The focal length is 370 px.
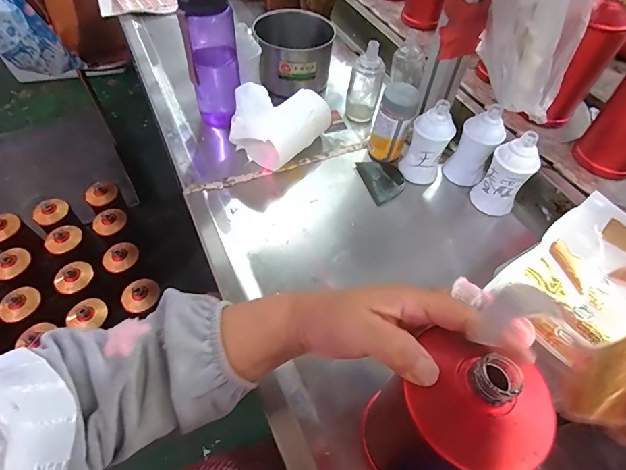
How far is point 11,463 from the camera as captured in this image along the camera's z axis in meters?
0.208

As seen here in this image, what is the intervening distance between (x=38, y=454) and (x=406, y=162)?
51.2cm

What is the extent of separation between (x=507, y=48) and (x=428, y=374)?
1.266 ft

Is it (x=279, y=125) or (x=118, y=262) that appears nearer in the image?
(x=279, y=125)

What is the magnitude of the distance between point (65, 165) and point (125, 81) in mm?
625

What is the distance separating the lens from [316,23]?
2.182 feet

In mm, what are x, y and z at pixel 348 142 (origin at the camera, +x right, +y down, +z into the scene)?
(59, -153, 621)

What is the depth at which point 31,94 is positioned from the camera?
174.2cm

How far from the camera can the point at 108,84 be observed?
1758 millimetres

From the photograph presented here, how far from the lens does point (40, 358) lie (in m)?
0.270

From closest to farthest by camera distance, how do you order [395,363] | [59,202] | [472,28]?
[395,363]
[472,28]
[59,202]

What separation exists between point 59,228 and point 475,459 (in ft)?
3.530

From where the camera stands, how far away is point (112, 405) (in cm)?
26.2

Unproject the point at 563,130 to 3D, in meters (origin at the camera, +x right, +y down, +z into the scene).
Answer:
(0.416, -0.173, 0.623)

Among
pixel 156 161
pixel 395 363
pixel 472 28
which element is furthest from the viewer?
pixel 156 161

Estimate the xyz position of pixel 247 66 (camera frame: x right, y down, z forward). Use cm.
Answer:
(-10.5, -27.1, 60.4)

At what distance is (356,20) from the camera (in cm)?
81.8

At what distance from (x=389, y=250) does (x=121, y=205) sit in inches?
33.45

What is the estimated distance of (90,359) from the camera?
27.2 cm

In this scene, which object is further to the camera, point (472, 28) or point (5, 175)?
point (5, 175)

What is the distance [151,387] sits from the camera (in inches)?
10.73

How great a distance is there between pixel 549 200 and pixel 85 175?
4.666ft

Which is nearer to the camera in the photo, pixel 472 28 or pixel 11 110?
pixel 472 28
